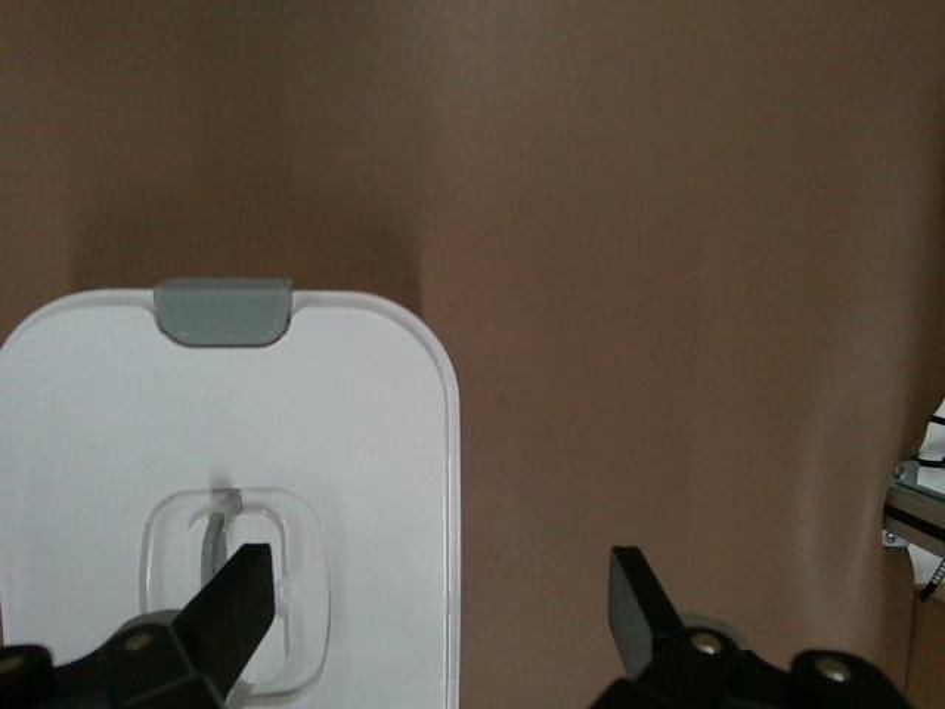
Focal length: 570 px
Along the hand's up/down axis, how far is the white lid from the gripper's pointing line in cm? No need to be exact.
up: 2 cm

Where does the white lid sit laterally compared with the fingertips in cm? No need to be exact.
left: 7 cm

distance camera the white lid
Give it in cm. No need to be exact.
30 cm

